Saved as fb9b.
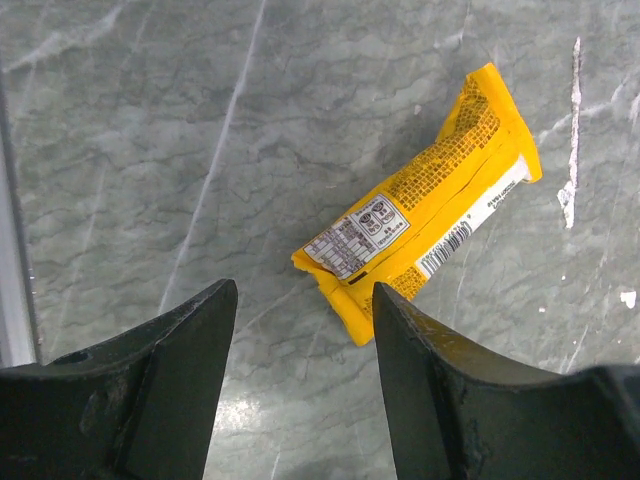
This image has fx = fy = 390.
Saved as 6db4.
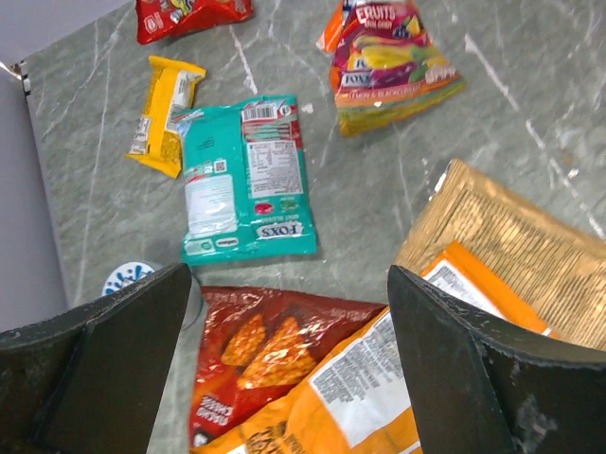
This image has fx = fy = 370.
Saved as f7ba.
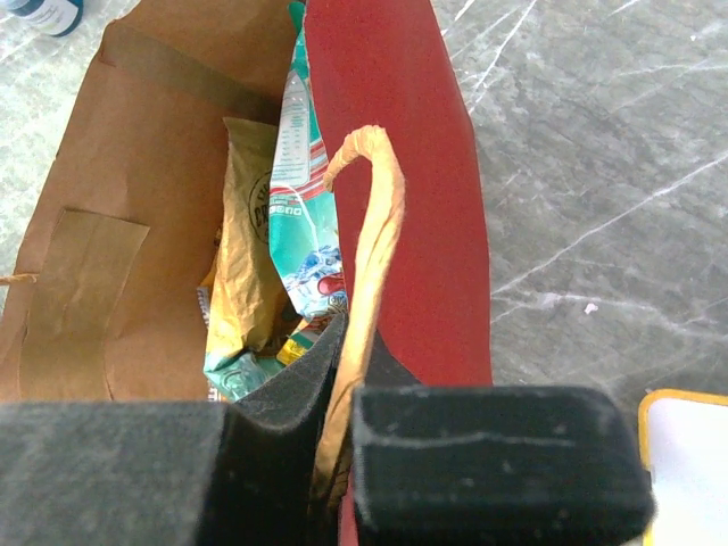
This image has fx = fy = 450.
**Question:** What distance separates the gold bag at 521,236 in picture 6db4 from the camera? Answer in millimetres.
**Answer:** 297mm

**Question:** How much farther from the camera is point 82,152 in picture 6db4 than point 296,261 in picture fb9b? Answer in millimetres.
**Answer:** 273mm

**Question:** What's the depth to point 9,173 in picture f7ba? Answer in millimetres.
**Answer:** 529mm

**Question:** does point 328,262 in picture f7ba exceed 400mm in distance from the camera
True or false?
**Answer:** False

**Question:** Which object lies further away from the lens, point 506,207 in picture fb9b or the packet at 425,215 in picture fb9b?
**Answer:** Point 506,207 in picture fb9b

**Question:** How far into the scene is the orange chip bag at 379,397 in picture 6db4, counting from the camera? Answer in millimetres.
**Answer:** 281mm

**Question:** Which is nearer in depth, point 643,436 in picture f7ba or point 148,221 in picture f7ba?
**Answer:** Point 148,221 in picture f7ba

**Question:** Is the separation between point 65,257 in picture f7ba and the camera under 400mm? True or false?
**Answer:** True

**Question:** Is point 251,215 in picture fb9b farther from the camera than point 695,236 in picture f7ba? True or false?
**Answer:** False

